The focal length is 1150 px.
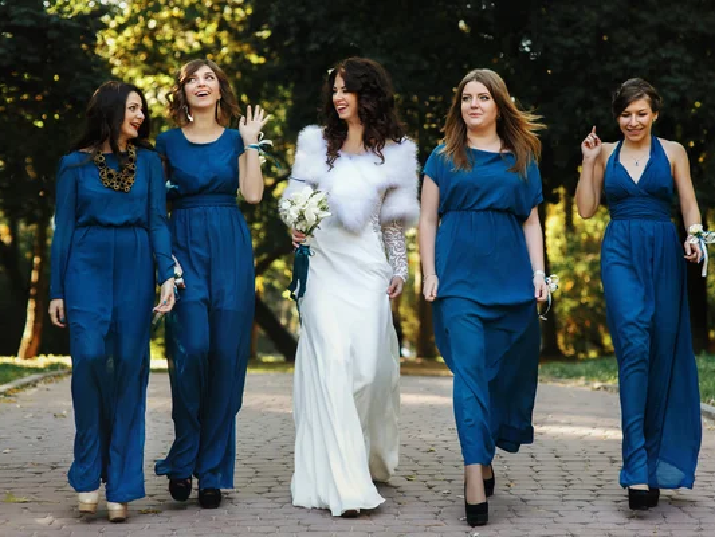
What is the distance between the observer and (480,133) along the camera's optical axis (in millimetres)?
6640

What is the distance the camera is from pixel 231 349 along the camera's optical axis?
21.6 feet

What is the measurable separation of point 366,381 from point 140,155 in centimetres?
180

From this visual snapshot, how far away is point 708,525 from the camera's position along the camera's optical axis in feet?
19.6

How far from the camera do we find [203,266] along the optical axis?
21.5ft

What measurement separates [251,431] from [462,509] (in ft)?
13.4

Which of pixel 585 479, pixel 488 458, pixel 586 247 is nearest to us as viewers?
pixel 488 458

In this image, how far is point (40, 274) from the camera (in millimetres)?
25342

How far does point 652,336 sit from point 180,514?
284 centimetres

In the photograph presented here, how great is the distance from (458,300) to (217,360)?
141cm

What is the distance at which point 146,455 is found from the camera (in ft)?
28.6

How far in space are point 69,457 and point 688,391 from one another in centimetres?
456

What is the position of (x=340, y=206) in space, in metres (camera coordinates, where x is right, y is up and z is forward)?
(-0.10, 0.37, 6.79)

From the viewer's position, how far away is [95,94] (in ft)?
20.9

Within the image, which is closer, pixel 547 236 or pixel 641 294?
pixel 641 294

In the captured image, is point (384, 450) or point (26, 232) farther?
point (26, 232)

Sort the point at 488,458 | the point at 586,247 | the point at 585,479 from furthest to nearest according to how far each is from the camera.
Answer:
1. the point at 586,247
2. the point at 585,479
3. the point at 488,458

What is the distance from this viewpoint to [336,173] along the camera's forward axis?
6.89m

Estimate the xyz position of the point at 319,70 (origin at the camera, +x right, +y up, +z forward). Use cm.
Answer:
(-68, 359, 2093)

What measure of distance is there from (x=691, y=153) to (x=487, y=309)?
15.8 metres

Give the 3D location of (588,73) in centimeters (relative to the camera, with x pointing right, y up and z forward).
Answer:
(396, 335, 1977)

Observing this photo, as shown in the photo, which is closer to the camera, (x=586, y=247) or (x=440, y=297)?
(x=440, y=297)

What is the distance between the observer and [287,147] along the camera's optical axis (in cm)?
2682
